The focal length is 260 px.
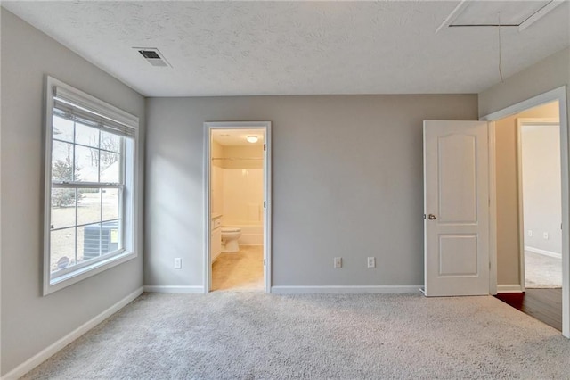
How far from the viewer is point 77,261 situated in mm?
2285

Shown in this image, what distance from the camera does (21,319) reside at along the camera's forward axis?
5.74 feet

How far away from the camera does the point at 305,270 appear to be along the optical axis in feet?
10.4

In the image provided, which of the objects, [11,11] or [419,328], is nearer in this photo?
[11,11]

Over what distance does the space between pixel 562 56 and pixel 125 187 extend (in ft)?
14.5

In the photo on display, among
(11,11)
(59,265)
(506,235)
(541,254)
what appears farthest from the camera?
(541,254)

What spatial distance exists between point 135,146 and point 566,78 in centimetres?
425

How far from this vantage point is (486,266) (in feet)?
9.98

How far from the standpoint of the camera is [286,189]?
3.19m

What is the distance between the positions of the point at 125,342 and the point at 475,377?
261 cm

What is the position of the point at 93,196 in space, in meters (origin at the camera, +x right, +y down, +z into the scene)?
(-1.86, 0.06, 2.50)

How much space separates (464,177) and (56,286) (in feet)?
13.5

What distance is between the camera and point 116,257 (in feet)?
8.95

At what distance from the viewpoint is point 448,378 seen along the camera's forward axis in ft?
5.56

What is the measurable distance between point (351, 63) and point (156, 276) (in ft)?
10.7

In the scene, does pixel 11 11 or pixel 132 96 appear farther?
pixel 132 96

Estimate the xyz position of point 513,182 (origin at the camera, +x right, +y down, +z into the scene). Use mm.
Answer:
(2798, -93, 3148)

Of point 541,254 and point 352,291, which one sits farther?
point 541,254

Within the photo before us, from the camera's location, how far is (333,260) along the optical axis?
3.16 metres

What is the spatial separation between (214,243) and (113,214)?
186cm

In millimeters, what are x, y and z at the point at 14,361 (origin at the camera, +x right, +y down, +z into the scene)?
(-1784, 1131, 1696)

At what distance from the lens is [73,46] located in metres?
2.10

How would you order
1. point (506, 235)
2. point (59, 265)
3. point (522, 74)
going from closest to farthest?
point (59, 265)
point (522, 74)
point (506, 235)
